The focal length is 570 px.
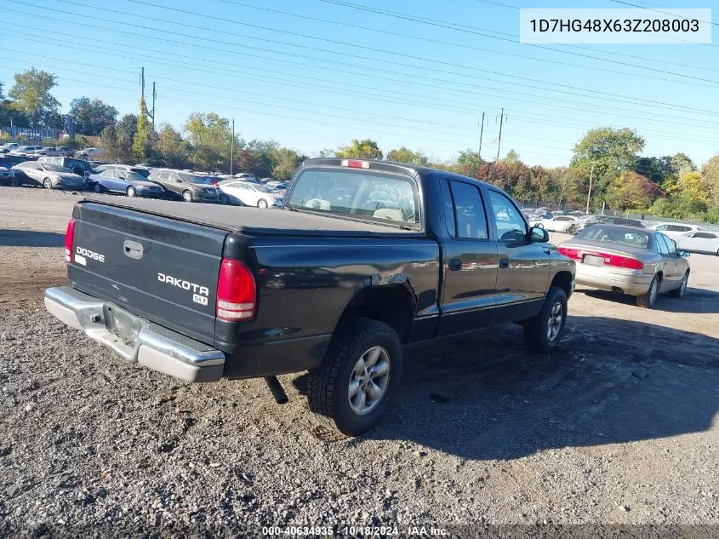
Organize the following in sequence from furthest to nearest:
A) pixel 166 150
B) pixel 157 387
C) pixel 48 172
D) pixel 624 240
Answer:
1. pixel 166 150
2. pixel 48 172
3. pixel 624 240
4. pixel 157 387

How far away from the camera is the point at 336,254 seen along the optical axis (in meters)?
3.64

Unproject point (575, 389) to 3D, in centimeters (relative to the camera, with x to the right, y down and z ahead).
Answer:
(214, 119, 559)

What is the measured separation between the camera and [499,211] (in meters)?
5.80

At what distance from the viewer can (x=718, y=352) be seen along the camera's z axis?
25.4ft

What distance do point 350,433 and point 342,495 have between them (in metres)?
0.74

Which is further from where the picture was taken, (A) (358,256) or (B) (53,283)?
(B) (53,283)

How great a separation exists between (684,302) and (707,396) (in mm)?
7481

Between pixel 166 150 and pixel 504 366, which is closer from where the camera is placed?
pixel 504 366

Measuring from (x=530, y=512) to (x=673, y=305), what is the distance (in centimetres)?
1016

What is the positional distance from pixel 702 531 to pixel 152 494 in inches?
125

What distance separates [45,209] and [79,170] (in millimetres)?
17862

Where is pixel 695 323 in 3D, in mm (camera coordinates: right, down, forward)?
(5830, 945, 9812)

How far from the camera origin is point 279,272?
10.7ft

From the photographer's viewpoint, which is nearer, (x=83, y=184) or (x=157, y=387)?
(x=157, y=387)

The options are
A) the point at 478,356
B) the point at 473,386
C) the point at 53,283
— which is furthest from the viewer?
the point at 53,283

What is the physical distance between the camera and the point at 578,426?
4.67 m

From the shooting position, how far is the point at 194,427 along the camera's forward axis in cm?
396

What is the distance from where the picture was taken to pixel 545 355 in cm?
678

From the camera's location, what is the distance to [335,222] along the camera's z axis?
15.3 ft

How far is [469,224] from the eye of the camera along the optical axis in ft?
17.1

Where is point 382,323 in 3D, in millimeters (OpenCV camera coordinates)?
(171, 398, 4203)

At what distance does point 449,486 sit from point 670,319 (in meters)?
8.17
